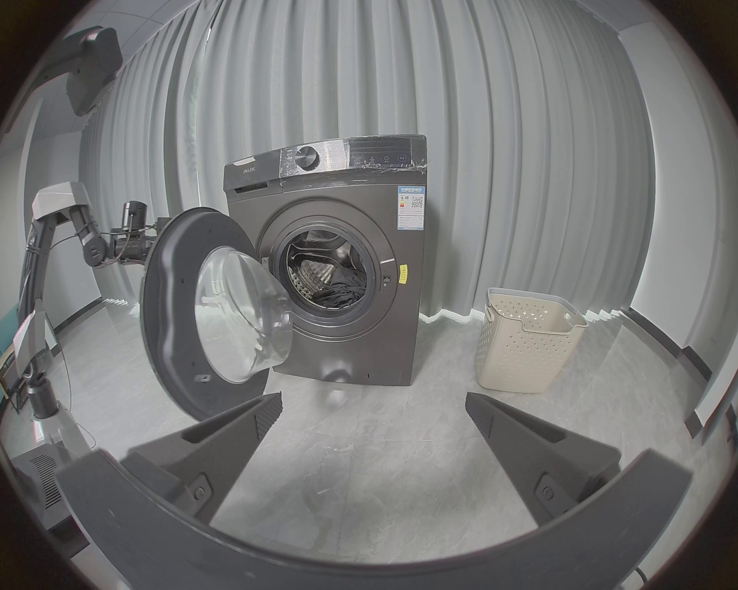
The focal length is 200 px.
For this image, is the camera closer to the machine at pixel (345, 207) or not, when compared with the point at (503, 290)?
yep

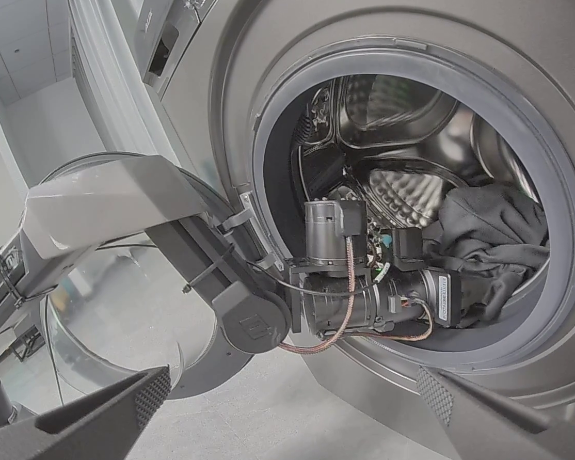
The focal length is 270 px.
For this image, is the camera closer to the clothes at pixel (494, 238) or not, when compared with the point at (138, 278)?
yep

